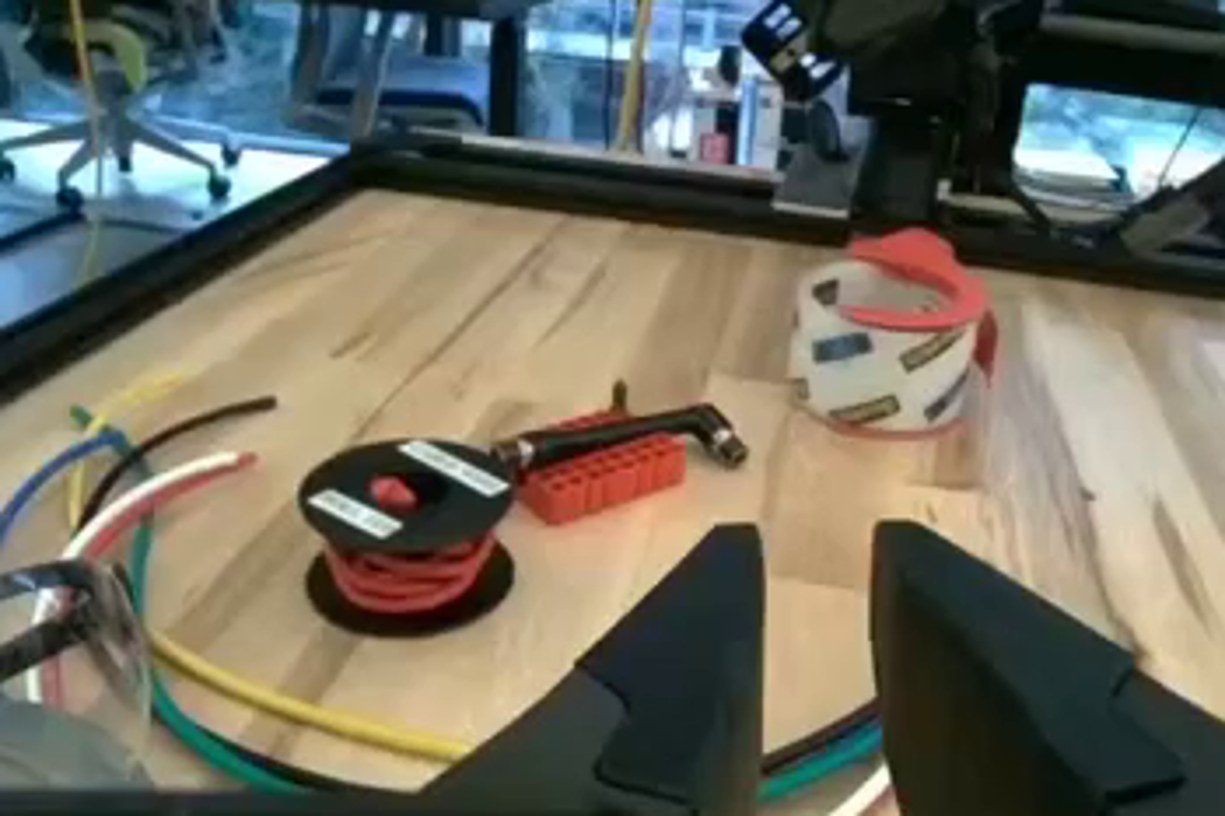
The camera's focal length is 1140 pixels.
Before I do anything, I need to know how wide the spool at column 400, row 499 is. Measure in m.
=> approx. 0.051 m
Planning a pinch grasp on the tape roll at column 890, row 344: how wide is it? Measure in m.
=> approx. 0.091 m
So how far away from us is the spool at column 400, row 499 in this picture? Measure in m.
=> approx. 0.361 m
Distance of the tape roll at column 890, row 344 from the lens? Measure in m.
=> approx. 0.482 m
